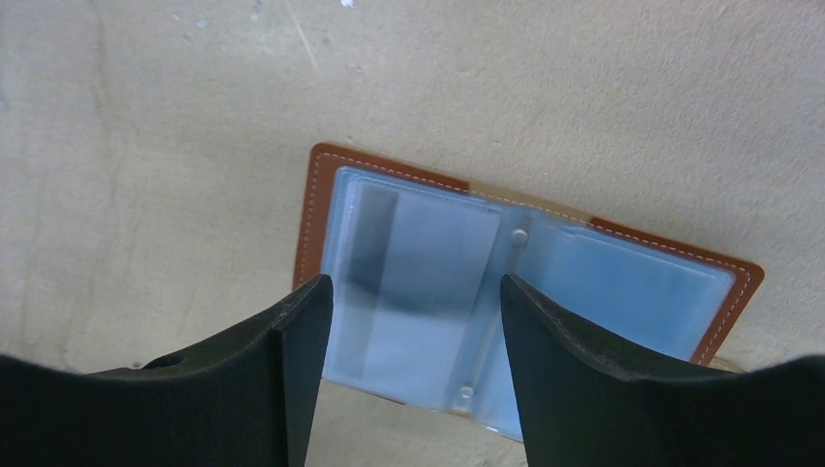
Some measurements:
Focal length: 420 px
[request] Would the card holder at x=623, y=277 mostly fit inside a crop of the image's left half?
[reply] No
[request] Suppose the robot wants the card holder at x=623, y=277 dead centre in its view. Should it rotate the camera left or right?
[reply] Right
